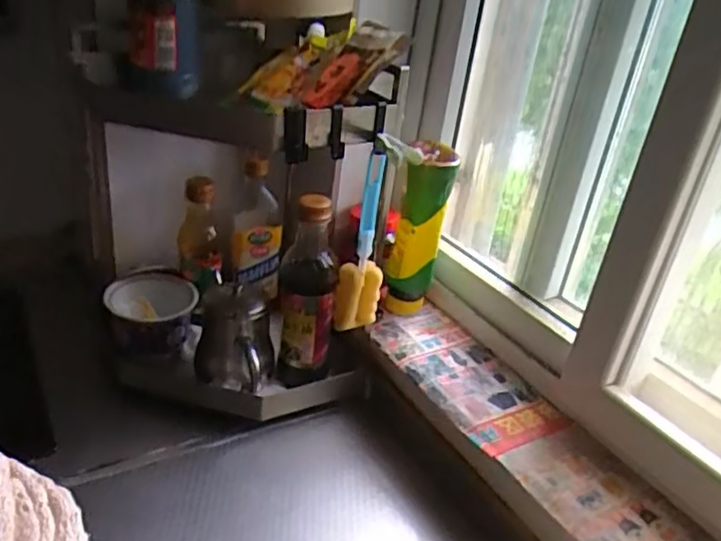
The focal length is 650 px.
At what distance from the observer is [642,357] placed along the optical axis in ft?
2.32

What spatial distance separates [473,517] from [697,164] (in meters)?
0.48

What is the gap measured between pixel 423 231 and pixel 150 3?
0.41 meters

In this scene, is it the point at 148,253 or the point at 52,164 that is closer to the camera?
the point at 52,164

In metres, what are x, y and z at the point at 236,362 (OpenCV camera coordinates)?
(-0.160, 0.119, 0.827)

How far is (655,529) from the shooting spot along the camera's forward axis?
0.64m

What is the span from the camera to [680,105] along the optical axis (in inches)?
23.13

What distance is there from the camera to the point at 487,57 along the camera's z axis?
3.228 feet

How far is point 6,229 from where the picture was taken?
1183mm

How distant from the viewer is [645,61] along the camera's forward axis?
28.75 inches

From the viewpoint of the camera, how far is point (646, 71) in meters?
0.73

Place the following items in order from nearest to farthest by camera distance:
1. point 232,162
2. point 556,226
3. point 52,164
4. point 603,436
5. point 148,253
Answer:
point 603,436, point 556,226, point 232,162, point 52,164, point 148,253

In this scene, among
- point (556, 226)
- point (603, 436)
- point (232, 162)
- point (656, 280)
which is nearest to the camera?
point (656, 280)

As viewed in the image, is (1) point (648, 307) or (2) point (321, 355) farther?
(2) point (321, 355)

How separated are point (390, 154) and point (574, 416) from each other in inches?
14.59

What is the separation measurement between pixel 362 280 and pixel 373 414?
0.21 metres

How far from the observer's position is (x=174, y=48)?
75.0 cm

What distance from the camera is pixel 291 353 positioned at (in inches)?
33.69

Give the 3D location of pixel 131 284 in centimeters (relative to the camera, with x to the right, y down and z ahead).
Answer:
(-32.9, 2.0, 91.5)

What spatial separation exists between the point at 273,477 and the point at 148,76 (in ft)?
1.68

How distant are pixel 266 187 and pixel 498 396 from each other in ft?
1.46

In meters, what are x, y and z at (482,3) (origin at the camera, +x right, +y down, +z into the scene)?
(0.158, -0.349, 0.860)

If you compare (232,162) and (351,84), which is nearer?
(351,84)
